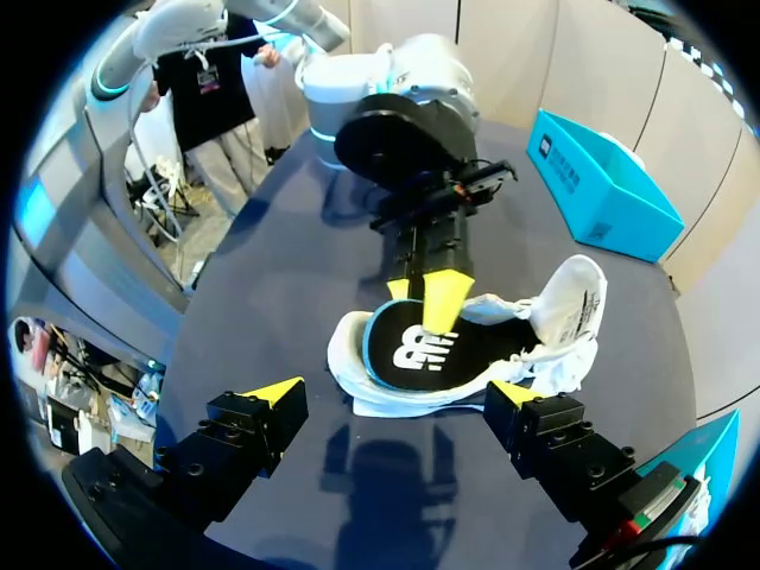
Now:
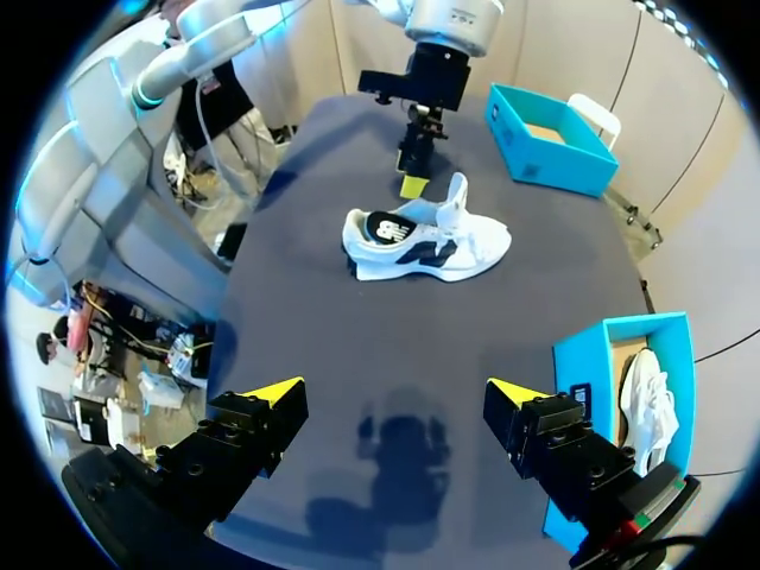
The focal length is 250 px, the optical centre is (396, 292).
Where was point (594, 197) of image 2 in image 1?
[652, 264]
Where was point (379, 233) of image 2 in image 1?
[398, 359]
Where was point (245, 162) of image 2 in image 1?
[237, 178]
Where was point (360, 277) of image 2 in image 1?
[358, 412]
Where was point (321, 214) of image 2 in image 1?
[299, 277]
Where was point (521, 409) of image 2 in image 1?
on the gripper
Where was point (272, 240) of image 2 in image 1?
[225, 310]
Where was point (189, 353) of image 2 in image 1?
[154, 397]
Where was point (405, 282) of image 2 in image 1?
[432, 421]
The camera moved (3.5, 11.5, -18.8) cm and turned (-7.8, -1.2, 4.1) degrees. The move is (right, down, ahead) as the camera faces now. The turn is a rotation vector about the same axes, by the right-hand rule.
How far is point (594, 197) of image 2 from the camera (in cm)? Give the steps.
In image 1: (652, 264)
Lens distortion: too large to triangulate
Depth by eye ≈ 51.7 cm
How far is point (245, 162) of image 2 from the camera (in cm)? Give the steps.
In image 1: (237, 178)
Lens distortion: too large to triangulate
Depth by eye ≈ 109.0 cm
